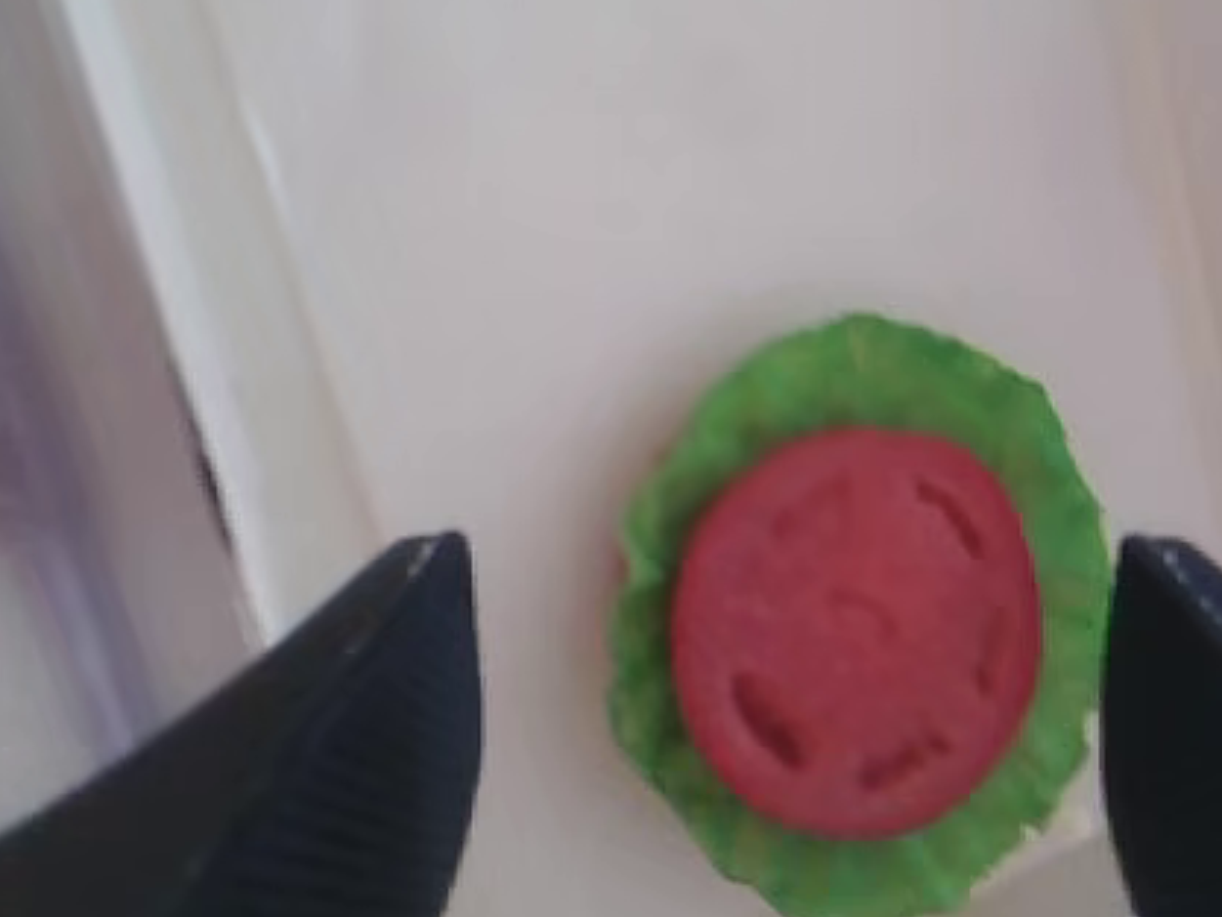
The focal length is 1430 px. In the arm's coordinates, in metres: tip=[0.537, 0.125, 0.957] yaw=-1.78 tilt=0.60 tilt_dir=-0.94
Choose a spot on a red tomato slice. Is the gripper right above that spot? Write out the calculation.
Red tomato slice: pixel (857, 610)
Going straight down, the gripper lands at: (414, 455)
Gap right in the image ≈ 0.081 m
Gap up in the image ≈ -0.032 m
Image right, in the arm's axes = (cos(yaw), sin(yaw)) = (cos(-1.78), sin(-1.78)) = (-0.208, -0.978)
Image up, in the arm's axes = (-sin(yaw), cos(yaw)) = (0.978, -0.208)
Move = gap right × image right + gap up × image up = 0.081 × (-0.208, -0.978) + (-0.032) × (0.978, -0.208) = (-0.048, -0.073) m
New position = tip + move = (0.537, 0.125) + (-0.048, -0.073) = (0.489, 0.052) m
Length of the move = √((-0.048)² + (-0.073)²) = 0.087 m
Lined up (within 0.02 m)? 0.087 ≥ 0.02, so no
